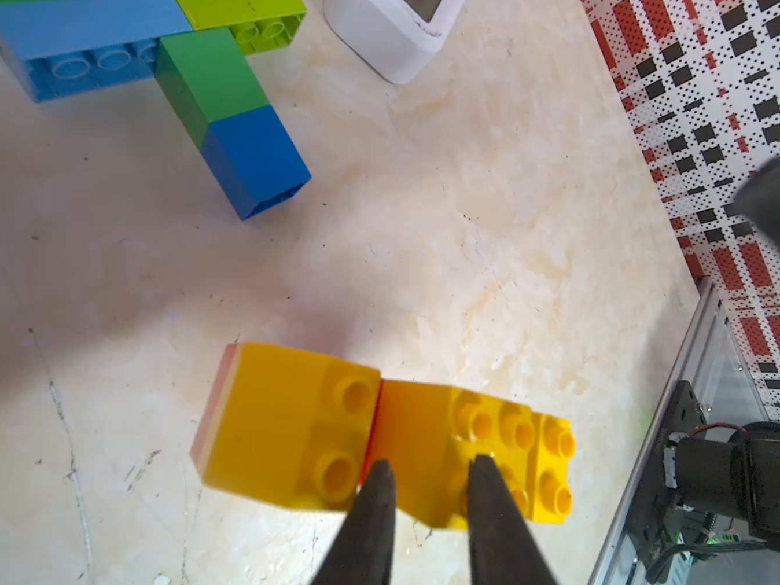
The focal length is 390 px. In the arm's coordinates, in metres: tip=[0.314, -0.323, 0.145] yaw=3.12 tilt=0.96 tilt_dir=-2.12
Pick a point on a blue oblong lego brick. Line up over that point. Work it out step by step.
Blue oblong lego brick: at (50, 27)
Spot straight below the gripper: (427, 479)
Gap right in the image ≈ -0.112 m
Gap up in the image ≈ 0.142 m
Image right, in the arm's axes = (cos(yaw), sin(yaw)) = (cos(3.12), sin(3.12)) = (-1.000, 0.022)
Image up, in the arm's axes = (-sin(yaw), cos(yaw)) = (-0.022, -1.000)
Move = gap right × image right + gap up × image up = -0.112 × (-1.000, 0.022) + 0.142 × (-0.022, -1.000) = (0.109, -0.144) m
Goal = tip + move = (0.314, -0.323) + (0.109, -0.144) = (0.423, -0.467) m
Distance to move = √(0.109² + (-0.144)²) = 0.181 m
Lined up to begin with (within 0.02 m)? 0.181 ≥ 0.02, so no
